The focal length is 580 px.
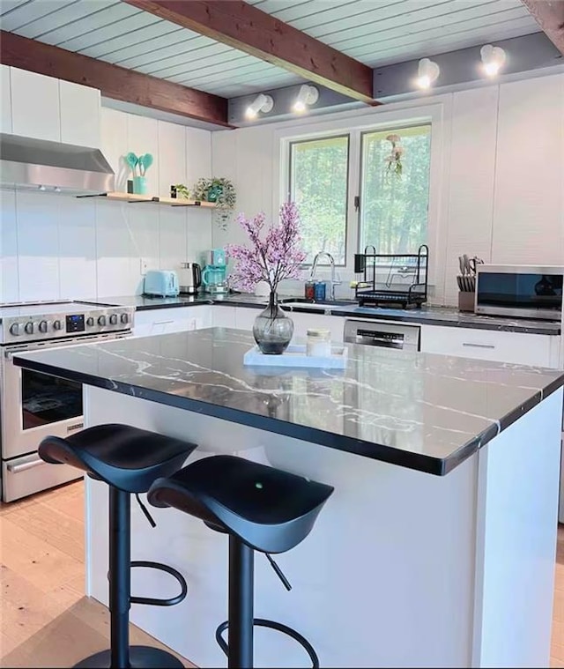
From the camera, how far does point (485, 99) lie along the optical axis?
3.46m

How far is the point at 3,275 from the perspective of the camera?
3551 mm

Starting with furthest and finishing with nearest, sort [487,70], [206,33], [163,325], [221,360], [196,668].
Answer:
[163,325], [487,70], [206,33], [221,360], [196,668]

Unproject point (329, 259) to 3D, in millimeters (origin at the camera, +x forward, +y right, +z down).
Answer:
(4367, 357, -567)

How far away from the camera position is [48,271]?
3.77 meters

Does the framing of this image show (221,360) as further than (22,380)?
No

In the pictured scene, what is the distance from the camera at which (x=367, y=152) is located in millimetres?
4137

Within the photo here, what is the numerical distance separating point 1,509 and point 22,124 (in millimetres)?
2049

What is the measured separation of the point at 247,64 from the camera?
3678mm

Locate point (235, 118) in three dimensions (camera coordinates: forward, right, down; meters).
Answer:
(4.53, -0.36, -1.70)

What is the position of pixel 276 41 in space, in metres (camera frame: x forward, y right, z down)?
(2.95, -0.03, -1.50)

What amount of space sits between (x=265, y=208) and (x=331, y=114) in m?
0.88

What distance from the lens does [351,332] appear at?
3.50 m

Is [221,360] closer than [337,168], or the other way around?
[221,360]

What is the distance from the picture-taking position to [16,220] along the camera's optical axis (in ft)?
11.7

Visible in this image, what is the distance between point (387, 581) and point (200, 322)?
9.94ft

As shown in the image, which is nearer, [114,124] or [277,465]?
[277,465]

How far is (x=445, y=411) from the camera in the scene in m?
1.31

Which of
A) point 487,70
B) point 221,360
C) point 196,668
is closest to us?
point 196,668

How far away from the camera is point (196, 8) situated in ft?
8.22

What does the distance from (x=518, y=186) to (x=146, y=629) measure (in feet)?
9.81

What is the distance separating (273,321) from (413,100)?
2.55 meters

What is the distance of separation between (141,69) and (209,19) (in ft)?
4.56
